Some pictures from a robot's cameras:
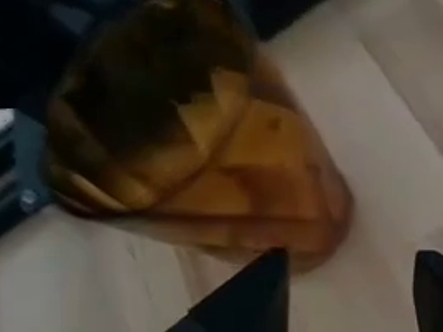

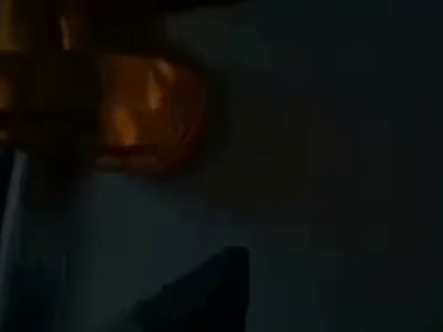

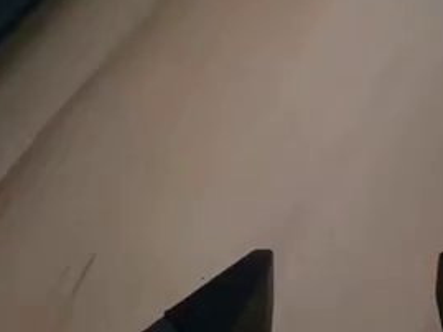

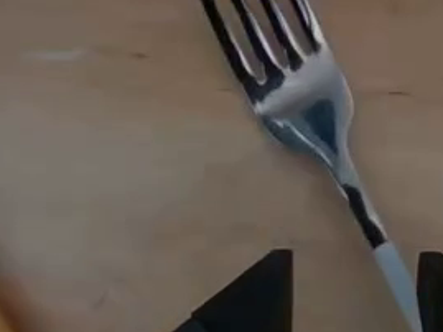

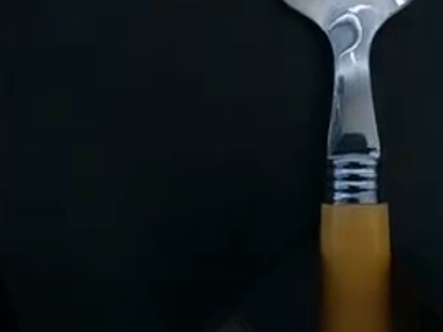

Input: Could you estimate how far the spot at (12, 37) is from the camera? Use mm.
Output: 107
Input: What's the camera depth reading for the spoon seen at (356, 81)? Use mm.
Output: 102
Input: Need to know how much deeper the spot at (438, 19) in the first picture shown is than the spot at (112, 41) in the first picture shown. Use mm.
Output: 59
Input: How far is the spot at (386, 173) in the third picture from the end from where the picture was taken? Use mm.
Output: 173
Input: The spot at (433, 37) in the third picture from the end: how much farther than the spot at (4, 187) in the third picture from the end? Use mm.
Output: 41
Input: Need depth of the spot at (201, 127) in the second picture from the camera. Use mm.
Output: 239
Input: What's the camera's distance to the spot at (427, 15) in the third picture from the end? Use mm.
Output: 194
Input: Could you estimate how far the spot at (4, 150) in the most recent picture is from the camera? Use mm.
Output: 106
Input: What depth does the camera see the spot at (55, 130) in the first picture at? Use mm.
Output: 189
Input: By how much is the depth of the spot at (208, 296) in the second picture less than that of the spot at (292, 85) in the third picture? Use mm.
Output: 94
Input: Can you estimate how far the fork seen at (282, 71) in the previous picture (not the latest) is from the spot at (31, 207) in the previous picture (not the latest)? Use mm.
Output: 65
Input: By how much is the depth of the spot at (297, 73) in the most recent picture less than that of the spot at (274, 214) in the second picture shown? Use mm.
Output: 104
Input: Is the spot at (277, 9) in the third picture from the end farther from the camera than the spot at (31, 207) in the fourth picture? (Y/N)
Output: Y
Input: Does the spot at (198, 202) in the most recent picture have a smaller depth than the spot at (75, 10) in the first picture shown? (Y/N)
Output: Y
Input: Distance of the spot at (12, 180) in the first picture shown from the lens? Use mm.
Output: 378
